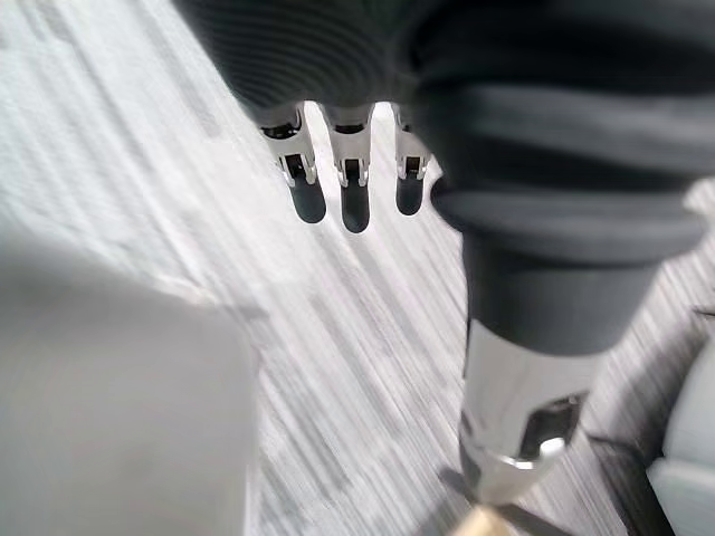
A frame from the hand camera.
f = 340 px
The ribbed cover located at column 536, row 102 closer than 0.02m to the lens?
No

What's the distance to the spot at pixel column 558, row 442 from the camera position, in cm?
Roughly 8.3cm from the viewpoint.

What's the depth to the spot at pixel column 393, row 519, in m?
I'd estimate 0.589m.

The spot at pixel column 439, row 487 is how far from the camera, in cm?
That's 63.4cm.

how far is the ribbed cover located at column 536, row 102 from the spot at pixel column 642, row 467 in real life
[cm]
~116.9cm

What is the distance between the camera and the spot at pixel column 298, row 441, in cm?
Estimated at 54.2cm.

